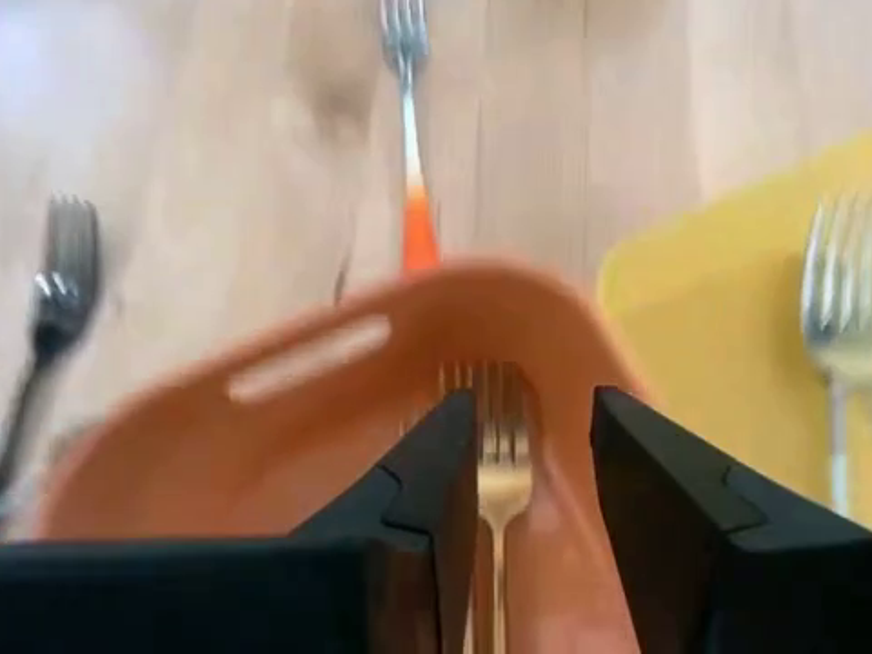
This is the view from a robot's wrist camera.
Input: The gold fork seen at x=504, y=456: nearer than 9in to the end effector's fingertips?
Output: yes
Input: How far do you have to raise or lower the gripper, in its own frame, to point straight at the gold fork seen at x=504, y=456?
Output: 2.1in down
